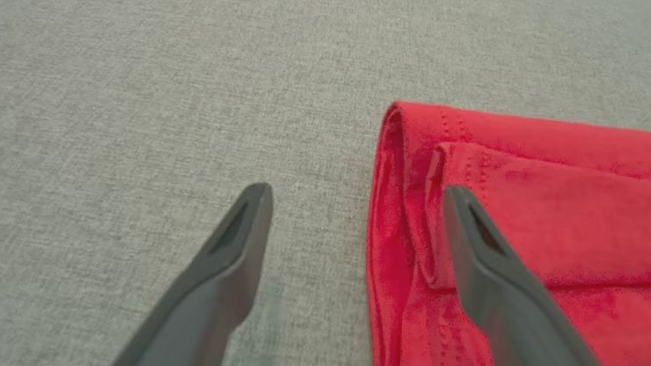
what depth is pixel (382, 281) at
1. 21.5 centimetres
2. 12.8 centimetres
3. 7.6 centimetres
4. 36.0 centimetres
2. 12.8 centimetres
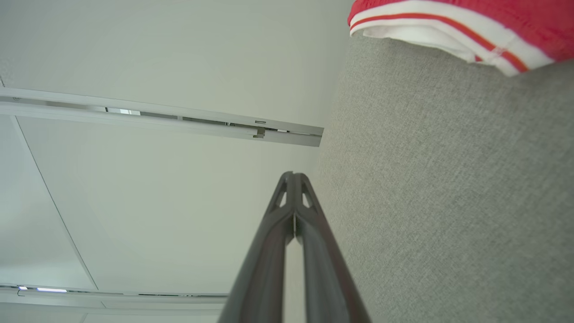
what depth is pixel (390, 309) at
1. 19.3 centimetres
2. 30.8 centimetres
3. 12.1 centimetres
1. 19.3 centimetres
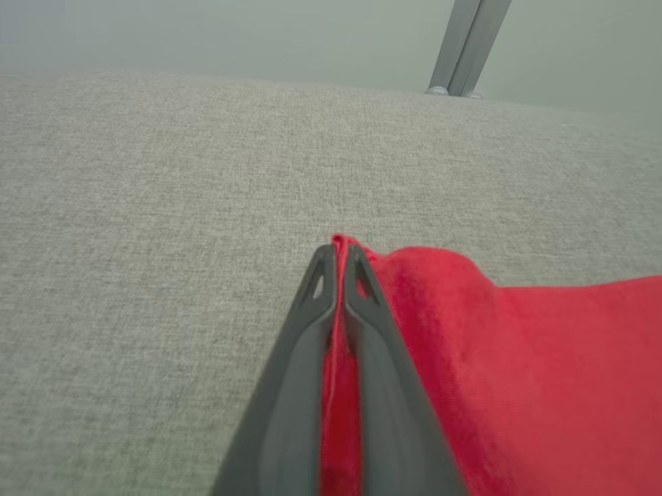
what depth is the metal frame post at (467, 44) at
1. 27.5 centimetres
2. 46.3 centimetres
2. 46.3 centimetres
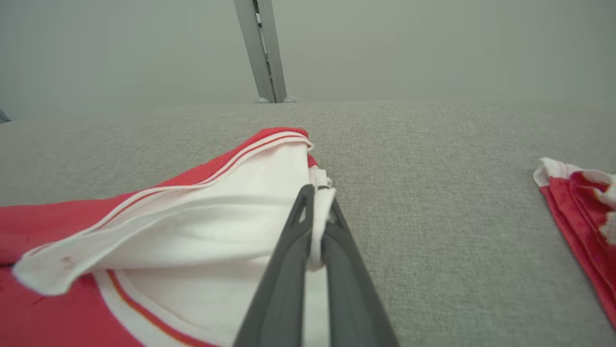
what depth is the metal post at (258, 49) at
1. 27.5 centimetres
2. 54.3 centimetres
2. 54.3 centimetres
